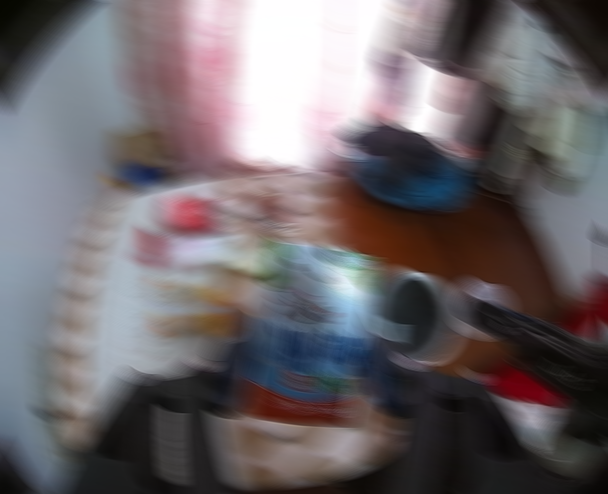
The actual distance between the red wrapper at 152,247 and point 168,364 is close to 19.1 cm.
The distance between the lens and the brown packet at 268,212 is 39.2 cm.
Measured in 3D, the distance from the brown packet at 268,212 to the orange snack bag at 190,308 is 20.3 cm.
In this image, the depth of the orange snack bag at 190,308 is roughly 28.1 cm.
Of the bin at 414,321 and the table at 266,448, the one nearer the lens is the table.
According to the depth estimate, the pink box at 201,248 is 32.6 cm from the camera.
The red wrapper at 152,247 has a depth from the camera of 32.7 cm.
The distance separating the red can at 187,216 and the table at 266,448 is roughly 35.9 cm.
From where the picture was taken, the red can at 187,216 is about 33.9 cm away.
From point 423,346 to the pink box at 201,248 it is 59.4 cm.
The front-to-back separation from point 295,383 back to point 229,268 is 25.9 cm.
